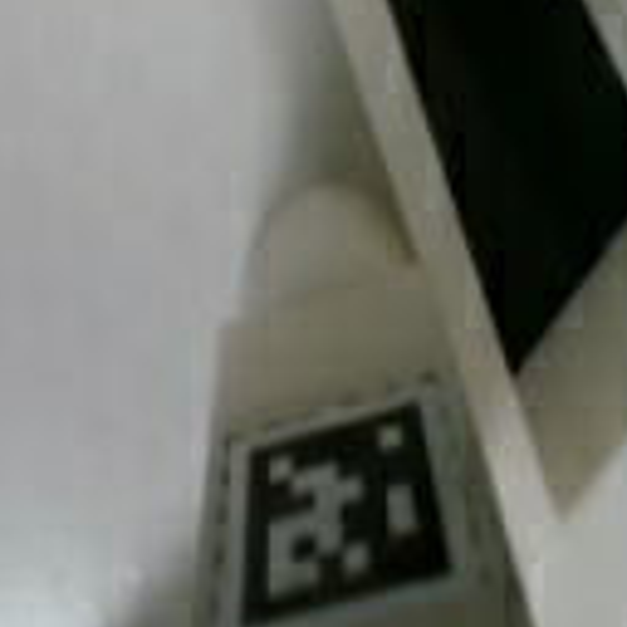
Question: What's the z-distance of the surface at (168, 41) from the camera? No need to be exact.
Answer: 13 cm, roughly.

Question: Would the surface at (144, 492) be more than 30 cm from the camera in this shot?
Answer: No

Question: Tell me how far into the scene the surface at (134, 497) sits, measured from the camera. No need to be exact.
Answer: Close to 14 cm.

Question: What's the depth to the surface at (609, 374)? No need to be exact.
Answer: That's 12 cm.

